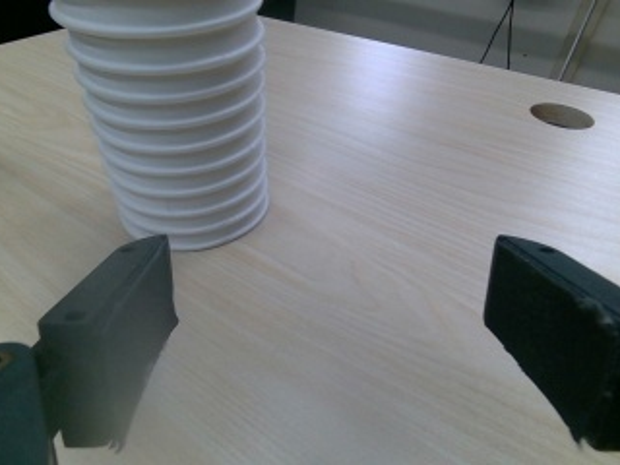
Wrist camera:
### distance from camera to the point at 248,442? No need to be exact.
About 0.15 meters.

### Camera-to-point at 570,415 range? No need to be exact.
About 0.08 meters.

### I need to know: is the point at 572,157 over 0.5 meters from the camera?
No.

### How far do you reckon the point at 477,130 is from the point at 493,72? No need to be exact.
About 0.14 meters.

### Which object lies further away from the lens, the point at 477,130 or the point at 493,72?
The point at 493,72.

### Work out whether the point at 357,45 or the point at 402,250 is the more distant one.
The point at 357,45.

### How far does the point at 402,250 sit from the point at 570,415? No need to be exact.
About 0.15 meters.

